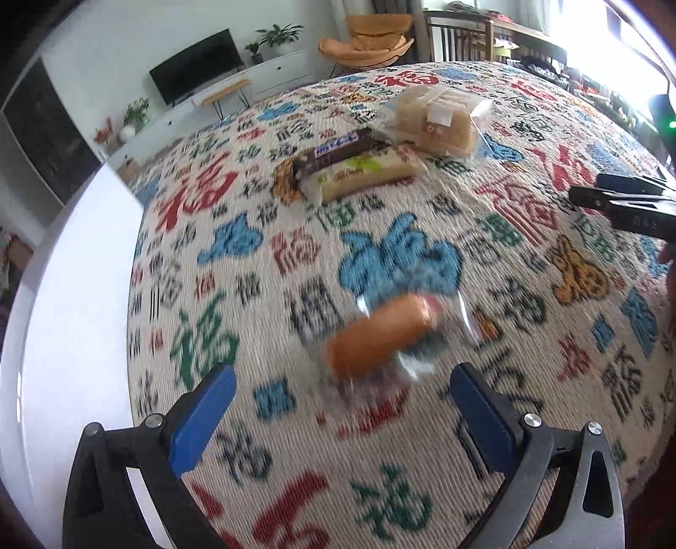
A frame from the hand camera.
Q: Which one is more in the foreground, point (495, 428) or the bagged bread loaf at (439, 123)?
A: Point (495, 428) sits closer.
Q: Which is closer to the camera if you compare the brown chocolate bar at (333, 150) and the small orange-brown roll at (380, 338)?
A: The small orange-brown roll is the nearer one.
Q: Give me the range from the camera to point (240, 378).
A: About 5.5 inches.
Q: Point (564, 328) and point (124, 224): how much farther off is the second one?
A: Roughly 4.5 inches farther from the camera.
